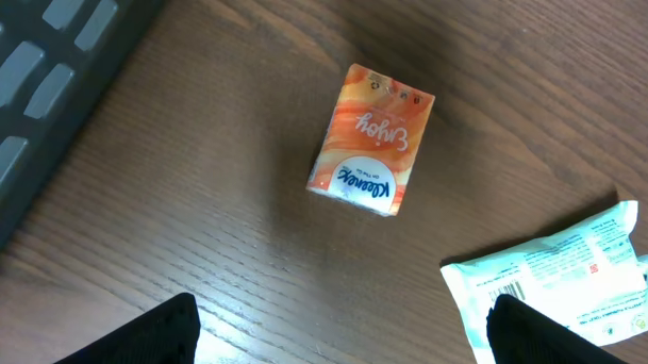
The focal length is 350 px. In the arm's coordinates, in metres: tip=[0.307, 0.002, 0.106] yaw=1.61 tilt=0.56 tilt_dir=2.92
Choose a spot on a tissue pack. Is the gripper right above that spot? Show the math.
Tissue pack: pixel (372, 141)
Where the gripper would land: (308, 262)
Error right in the image ≈ 0.032 m
Error up in the image ≈ 0.069 m
Image right, in the arm's axes = (cos(yaw), sin(yaw)) = (cos(1.61), sin(1.61)) = (-0.039, 0.999)
Image up, in the arm's axes = (-sin(yaw), cos(yaw)) = (-0.999, -0.039)
Move = error right · image right + error up · image up = 0.032 · (-0.039, 0.999) + 0.069 · (-0.999, -0.039) = (-0.070, 0.029) m
New position = tip + move = (0.307, 0.002) + (-0.070, 0.029) = (0.237, 0.031) m
Length of the move = √((-0.070)² + 0.029²) = 0.076 m
Lined up (within 0.02 m)? 0.076 ≥ 0.02, so no
